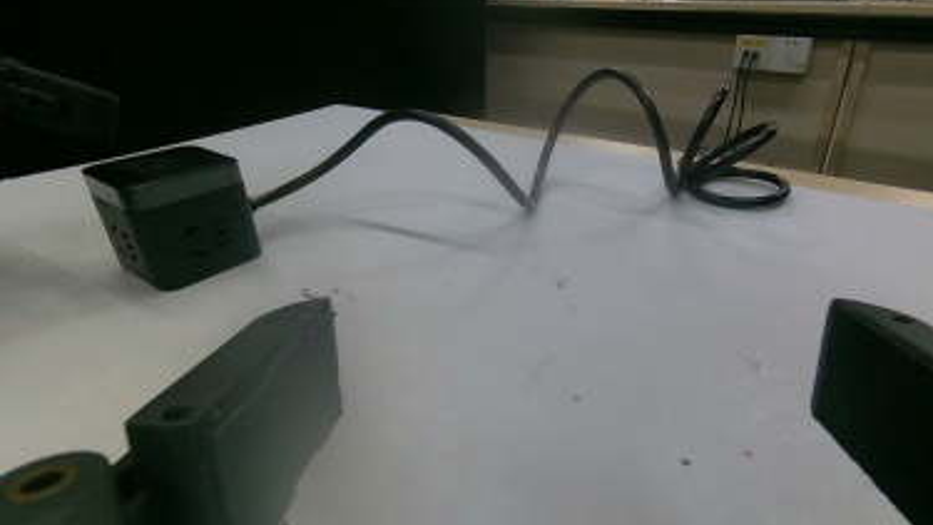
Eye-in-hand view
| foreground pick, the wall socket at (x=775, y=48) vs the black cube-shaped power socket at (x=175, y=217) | black cube-shaped power socket |
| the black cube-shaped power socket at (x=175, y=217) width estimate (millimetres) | 69 |
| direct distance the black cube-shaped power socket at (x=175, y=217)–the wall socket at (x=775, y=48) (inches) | 55.5 |
